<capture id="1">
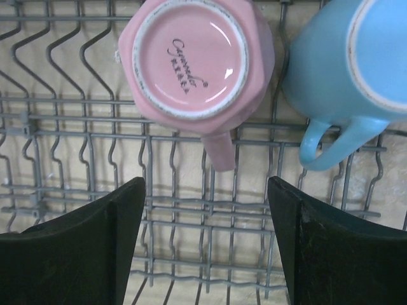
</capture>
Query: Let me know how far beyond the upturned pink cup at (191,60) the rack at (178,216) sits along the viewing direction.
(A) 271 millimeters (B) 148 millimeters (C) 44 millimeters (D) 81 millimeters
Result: (B) 148 millimeters
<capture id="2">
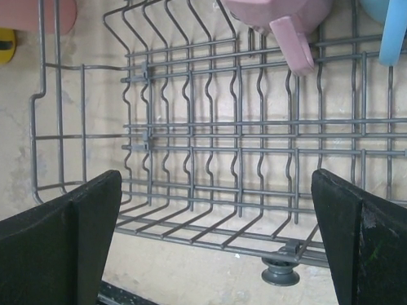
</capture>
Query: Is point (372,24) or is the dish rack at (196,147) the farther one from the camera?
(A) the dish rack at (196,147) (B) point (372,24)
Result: (A) the dish rack at (196,147)
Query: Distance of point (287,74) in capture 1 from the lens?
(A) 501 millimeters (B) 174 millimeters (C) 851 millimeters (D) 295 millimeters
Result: (B) 174 millimeters
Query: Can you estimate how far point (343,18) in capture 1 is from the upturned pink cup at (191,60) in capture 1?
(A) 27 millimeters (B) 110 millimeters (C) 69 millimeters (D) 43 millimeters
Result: (C) 69 millimeters
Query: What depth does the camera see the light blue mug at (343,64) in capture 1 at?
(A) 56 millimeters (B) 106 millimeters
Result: (B) 106 millimeters
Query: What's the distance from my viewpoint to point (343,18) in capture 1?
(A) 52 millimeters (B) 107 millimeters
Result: (B) 107 millimeters
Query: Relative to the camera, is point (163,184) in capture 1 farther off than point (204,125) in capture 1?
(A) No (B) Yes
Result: (B) Yes
